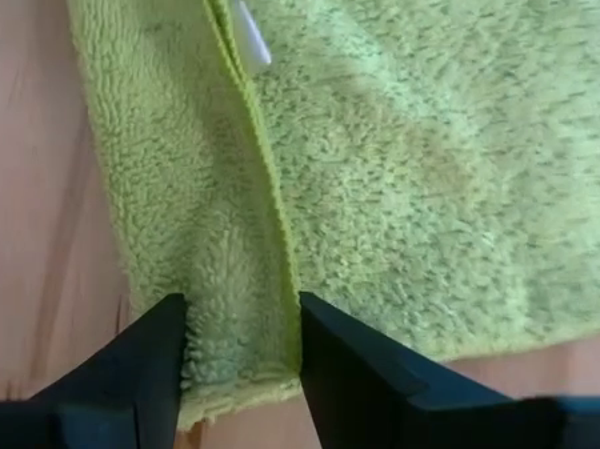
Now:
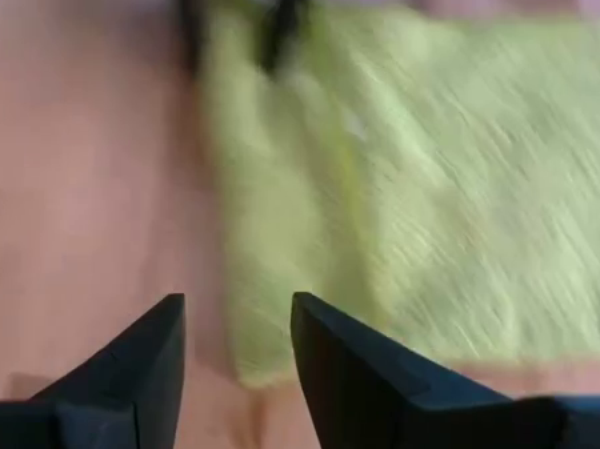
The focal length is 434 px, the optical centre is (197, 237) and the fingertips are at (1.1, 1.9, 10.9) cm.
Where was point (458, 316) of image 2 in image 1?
[444, 293]
